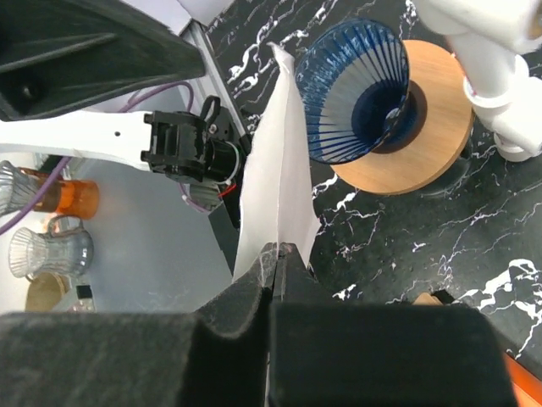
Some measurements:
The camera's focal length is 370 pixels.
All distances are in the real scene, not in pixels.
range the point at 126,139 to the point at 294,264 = 390 millimeters
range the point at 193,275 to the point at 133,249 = 184 millimeters
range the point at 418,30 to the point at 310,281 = 420 millimeters
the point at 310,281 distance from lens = 99 millimeters
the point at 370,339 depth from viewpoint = 31 millimeters
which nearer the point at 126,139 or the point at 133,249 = the point at 126,139
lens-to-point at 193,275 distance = 605 millimeters
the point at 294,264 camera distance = 115 millimeters
